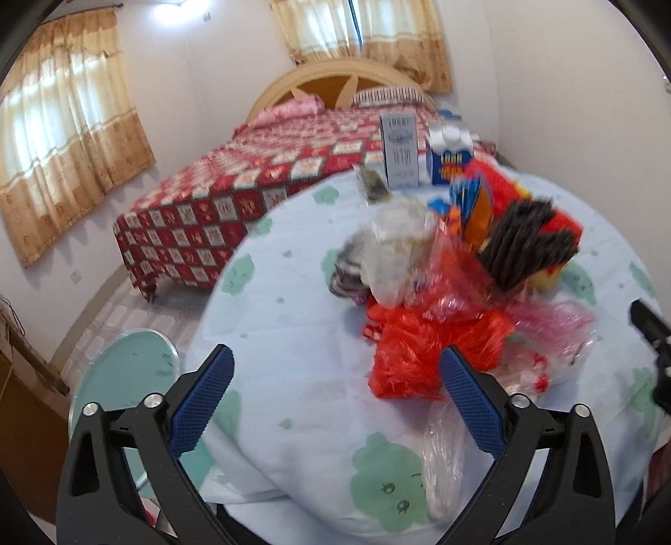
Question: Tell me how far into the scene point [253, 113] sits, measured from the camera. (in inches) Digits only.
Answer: 89.0

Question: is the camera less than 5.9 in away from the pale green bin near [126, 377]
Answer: no

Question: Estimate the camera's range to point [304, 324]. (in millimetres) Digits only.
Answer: 219

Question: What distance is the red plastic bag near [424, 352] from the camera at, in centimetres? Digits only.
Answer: 12.0

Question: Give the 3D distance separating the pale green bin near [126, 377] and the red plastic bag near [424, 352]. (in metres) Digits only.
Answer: 0.406

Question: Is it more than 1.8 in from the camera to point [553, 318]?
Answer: yes

